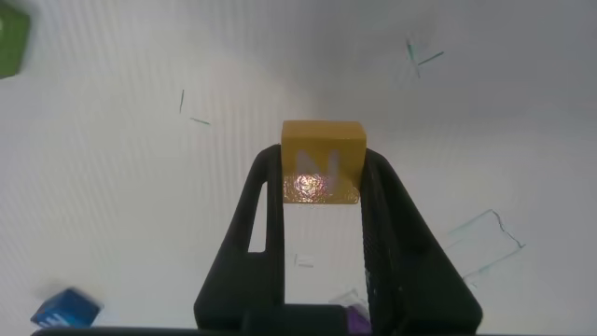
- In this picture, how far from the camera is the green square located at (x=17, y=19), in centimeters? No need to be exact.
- Its depth is about 13 centimeters.
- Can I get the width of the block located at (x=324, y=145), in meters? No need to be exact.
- It's about 0.03 meters across.
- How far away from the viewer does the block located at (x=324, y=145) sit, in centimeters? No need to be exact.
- 11 centimeters from the camera.
